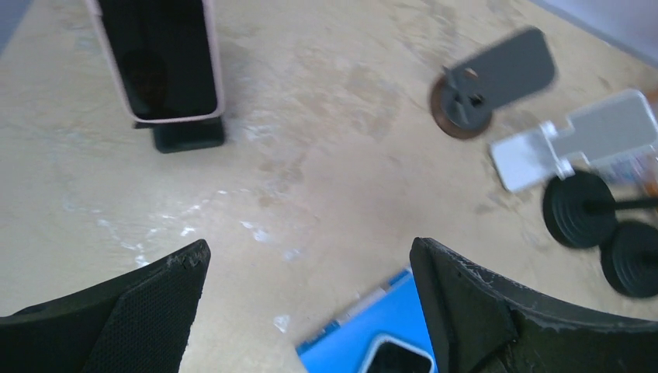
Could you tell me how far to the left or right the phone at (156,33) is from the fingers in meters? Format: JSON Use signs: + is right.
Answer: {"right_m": -0.119}
